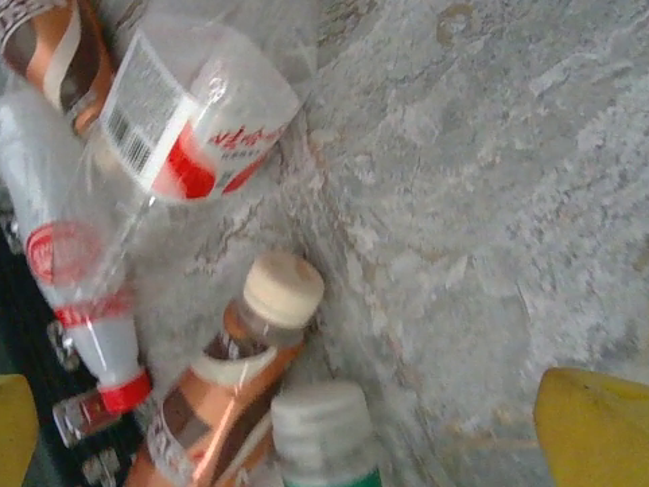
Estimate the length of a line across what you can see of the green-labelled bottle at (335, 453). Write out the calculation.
Actual size ≈ 3.8 cm
Endpoints: (280, 463), (374, 447)
Size in the image = √((374 − 280)² + (463 − 447)²) = 95 px
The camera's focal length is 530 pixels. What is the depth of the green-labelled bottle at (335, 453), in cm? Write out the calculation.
Depth = focal length × actual size ÷ size in the image = 530 × 3.8 ÷ 95 = 21.2 cm
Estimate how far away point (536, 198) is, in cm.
16.7
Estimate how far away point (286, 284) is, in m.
0.21
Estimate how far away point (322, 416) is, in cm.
20.4
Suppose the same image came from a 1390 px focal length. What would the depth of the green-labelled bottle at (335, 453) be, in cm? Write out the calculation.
Depth = focal length × actual size ÷ size in the image = 1390 × 3.8 ÷ 95 = 55.6 cm
